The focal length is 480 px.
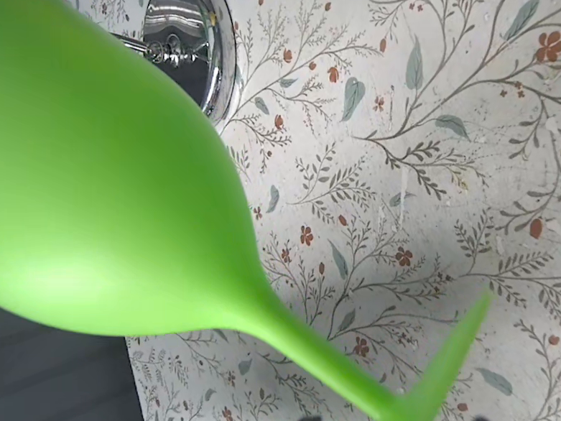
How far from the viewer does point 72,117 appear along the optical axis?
0.441 ft

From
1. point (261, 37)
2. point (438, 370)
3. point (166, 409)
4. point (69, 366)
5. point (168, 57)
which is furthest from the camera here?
point (69, 366)

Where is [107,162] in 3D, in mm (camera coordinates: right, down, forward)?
(-41, -12, 133)

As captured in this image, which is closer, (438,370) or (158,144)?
(438,370)

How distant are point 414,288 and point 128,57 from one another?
0.244 meters

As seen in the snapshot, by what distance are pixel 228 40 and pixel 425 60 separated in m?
0.217

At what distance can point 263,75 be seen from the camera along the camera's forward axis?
428 millimetres

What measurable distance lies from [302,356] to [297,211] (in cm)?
29.4

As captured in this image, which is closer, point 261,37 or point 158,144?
point 158,144

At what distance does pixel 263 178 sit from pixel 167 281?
1.051ft

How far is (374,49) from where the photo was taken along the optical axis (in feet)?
1.064

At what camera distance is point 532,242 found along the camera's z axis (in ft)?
0.833

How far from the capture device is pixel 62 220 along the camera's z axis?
0.435 feet

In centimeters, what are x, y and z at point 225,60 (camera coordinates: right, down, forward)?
(-4.6, -12.9, 45.4)

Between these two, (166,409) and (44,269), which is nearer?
(44,269)

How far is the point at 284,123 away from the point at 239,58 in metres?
0.081

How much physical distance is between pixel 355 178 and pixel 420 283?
0.287 feet

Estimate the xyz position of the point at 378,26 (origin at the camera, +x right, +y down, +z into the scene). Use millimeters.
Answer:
(68, -118, 317)

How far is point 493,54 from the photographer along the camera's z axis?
253 mm

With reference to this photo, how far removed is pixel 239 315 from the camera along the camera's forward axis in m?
0.136

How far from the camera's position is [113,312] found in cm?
14.0

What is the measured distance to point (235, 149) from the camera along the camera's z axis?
1.580 feet

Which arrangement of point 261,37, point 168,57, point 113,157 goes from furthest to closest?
1. point 168,57
2. point 261,37
3. point 113,157
